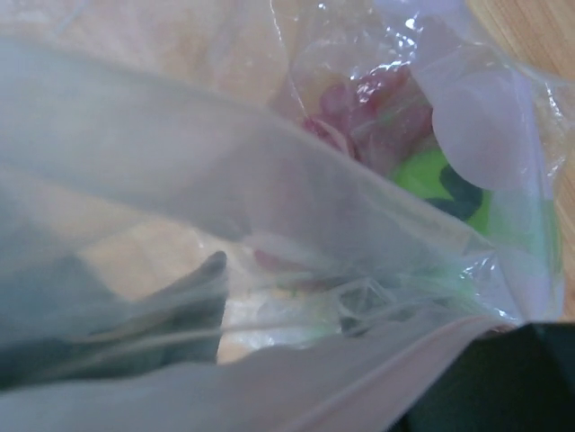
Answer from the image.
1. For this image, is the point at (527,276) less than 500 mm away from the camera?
Yes.
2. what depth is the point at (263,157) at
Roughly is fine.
208 mm.
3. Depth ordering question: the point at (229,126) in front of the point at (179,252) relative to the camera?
Yes.
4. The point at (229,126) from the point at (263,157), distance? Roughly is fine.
27 mm.
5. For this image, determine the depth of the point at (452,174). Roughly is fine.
188 mm.
